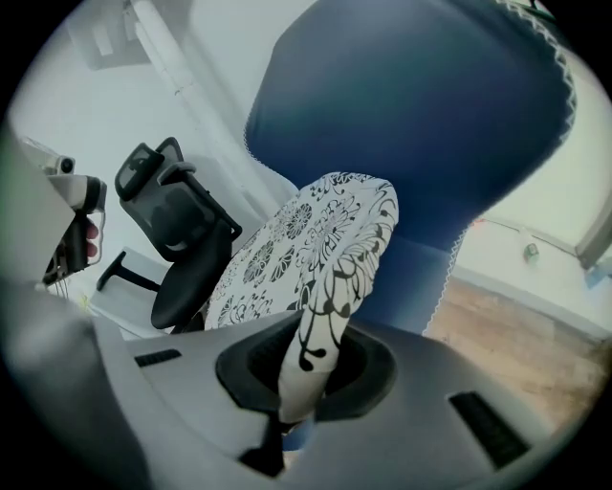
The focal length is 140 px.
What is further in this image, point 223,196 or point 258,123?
point 223,196

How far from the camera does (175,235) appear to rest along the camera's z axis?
66.5 centimetres

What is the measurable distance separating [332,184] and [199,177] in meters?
1.076

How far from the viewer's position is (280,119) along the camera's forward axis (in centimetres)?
21.9

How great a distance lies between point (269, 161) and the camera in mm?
315

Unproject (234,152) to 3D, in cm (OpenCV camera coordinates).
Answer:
(-30.7, -37.1, 50.7)

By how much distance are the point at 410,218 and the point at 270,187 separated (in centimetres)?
65.7

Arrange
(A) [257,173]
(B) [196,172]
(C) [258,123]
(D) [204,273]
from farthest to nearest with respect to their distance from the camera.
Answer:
1. (B) [196,172]
2. (A) [257,173]
3. (D) [204,273]
4. (C) [258,123]

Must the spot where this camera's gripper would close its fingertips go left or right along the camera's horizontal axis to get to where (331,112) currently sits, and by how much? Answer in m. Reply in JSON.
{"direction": "right", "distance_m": 0.037}

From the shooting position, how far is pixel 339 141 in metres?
0.178

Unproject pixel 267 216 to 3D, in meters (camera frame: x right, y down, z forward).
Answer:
(-0.225, -0.137, 0.763)

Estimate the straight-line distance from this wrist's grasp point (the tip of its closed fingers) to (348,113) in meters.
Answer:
0.219

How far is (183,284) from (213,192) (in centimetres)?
74.4

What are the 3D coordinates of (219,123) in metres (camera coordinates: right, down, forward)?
(-0.353, -0.468, 0.423)

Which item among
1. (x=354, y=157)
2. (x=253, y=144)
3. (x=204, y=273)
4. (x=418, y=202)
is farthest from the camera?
(x=204, y=273)

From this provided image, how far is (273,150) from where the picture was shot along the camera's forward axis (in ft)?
0.932

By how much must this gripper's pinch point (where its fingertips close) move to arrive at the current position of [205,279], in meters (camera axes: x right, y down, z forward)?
(-0.336, 0.073, 0.305)

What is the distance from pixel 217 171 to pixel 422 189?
116.5 centimetres

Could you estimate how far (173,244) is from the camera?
0.673 m

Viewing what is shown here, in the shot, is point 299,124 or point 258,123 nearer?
point 299,124

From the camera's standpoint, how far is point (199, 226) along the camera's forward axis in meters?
0.711

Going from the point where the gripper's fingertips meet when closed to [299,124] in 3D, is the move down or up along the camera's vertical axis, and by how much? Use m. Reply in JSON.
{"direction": "up", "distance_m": 0.250}

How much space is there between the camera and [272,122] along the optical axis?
23.7cm

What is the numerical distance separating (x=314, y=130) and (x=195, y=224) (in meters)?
0.828

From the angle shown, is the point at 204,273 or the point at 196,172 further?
the point at 196,172

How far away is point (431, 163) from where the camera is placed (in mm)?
110

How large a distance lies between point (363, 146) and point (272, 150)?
0.705ft
